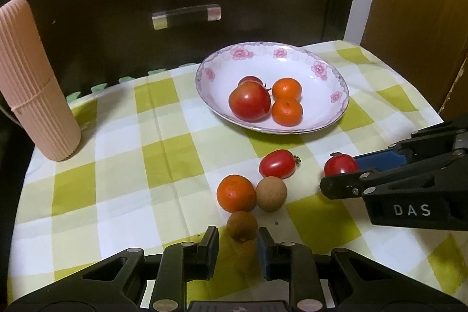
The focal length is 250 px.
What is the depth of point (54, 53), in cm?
24.1
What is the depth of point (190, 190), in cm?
22.4
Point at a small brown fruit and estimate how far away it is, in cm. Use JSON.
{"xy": [242, 224], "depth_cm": 18.7}
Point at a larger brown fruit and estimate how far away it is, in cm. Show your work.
Pixel: (271, 193)
Endpoints: (270, 176), (272, 211)
Span in the image = sqrt((272 - 270)^2 + (211 - 176)^2) = 35 px
Physical span: about 3.0 cm
Distance from the camera = focal length * physical span / span in the image = 250 * 3.0 / 35 = 21.4 cm
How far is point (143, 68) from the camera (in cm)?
32.2
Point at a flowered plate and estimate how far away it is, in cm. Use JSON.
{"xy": [207, 67], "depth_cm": 28.8}
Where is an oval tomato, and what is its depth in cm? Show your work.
Pixel: (277, 163)
Endpoints: (260, 162), (296, 165)
Span in the image = sqrt((296 - 260)^2 + (165 - 162)^2) = 36 px
Physical span: about 3.4 cm
Distance from the camera = focal length * physical span / span in the image = 250 * 3.4 / 36 = 23.6 cm
